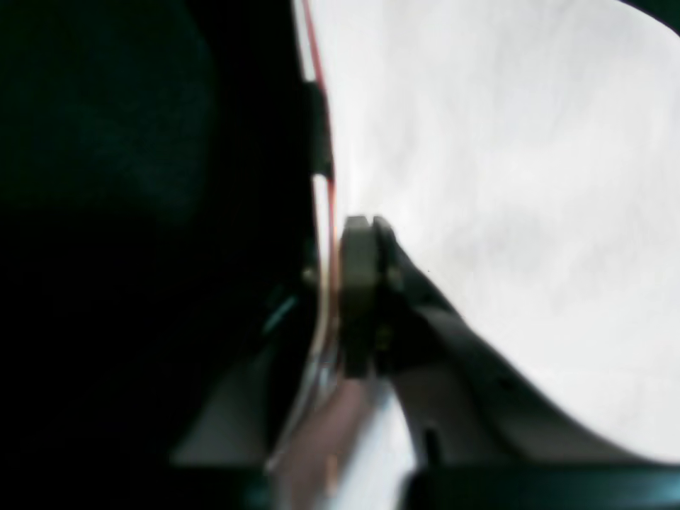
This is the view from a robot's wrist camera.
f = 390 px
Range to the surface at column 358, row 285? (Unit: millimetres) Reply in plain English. In camera coordinates, the surface at column 358, row 285 has a depth of 97mm.
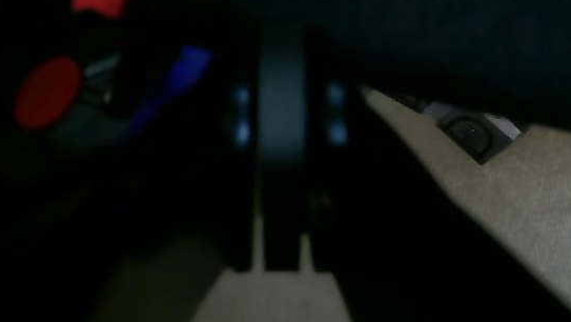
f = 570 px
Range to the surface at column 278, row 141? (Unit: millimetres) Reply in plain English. In camera coordinates, the surface at column 278, row 141 has a depth of 93mm.
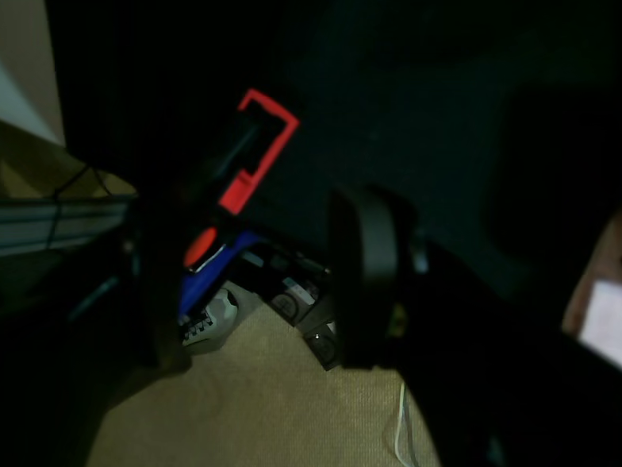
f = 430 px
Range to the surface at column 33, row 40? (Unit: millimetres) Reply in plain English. In camera coordinates, the surface at column 33, row 40 has a depth of 237mm.
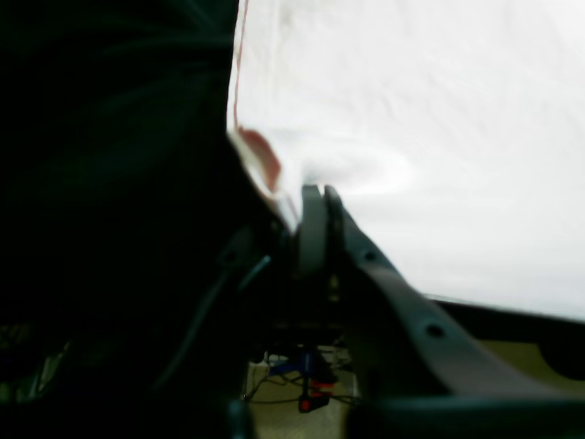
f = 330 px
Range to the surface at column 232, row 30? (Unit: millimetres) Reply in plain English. In camera coordinates, the surface at column 232, row 30 has a depth of 274mm.
